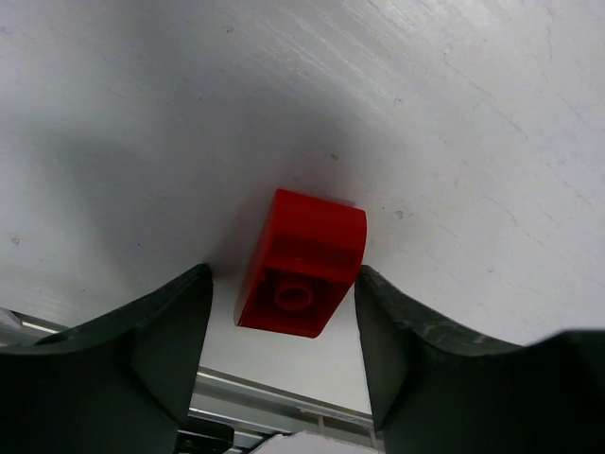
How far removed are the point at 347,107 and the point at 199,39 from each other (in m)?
0.044

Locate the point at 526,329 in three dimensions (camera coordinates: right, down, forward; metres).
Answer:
(0.117, 0.050, 0.187)

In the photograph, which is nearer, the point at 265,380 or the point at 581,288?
the point at 581,288

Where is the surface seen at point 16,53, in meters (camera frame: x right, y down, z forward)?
(-0.072, -0.046, 0.095)

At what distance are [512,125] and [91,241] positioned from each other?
15.1 centimetres

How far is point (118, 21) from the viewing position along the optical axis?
0.091m

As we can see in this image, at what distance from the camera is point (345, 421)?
27.1 centimetres

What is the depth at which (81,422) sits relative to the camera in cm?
6.2

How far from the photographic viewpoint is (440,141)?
0.381 feet

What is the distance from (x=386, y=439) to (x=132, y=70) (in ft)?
0.386

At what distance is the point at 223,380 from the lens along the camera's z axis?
21.8 centimetres

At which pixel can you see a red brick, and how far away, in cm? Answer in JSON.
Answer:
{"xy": [307, 251], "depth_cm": 11.8}

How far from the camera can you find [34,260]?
145 mm

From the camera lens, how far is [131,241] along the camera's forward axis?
0.458 ft

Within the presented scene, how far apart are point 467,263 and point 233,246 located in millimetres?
96

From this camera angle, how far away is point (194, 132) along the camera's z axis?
0.112 meters

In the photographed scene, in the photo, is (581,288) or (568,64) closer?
(568,64)

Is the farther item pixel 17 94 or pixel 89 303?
pixel 89 303
